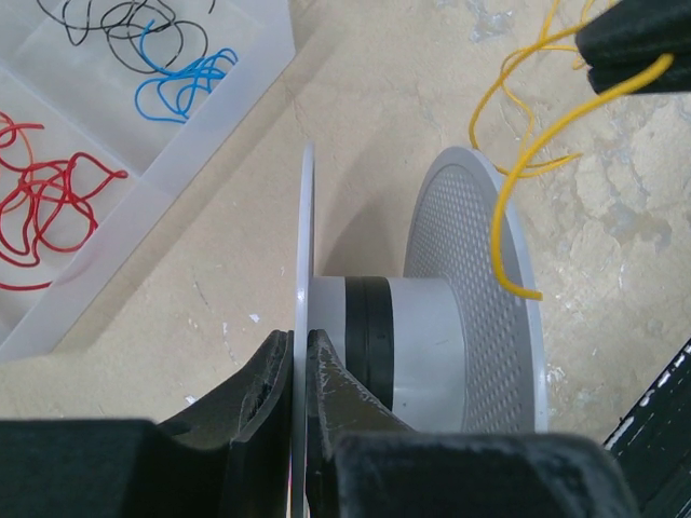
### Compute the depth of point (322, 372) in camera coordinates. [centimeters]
around 10 cm

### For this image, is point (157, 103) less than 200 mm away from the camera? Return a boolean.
false

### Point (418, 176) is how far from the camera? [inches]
around 13 in

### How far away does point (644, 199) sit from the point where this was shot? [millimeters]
around 332 mm

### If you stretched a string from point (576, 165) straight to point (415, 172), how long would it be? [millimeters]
around 114 mm

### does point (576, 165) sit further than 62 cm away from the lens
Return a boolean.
false

